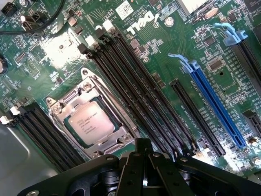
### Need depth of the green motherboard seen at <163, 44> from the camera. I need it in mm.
About 149 millimetres.

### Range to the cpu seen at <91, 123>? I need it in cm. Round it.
About 17 centimetres.

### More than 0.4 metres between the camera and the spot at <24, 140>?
No.

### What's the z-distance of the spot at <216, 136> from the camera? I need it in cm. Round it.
About 17 centimetres.

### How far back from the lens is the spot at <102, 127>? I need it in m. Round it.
About 0.17 metres.

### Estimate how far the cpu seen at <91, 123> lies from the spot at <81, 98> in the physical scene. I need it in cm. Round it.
About 3 centimetres.

